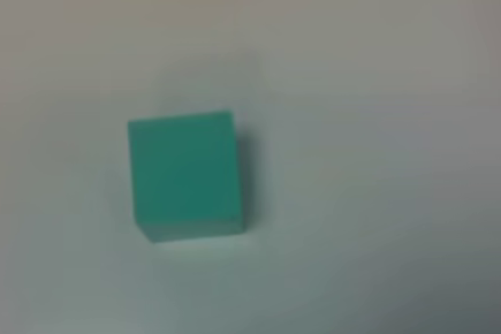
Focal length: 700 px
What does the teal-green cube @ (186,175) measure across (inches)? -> 1.6in.
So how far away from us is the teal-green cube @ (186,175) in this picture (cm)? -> 26.1cm.
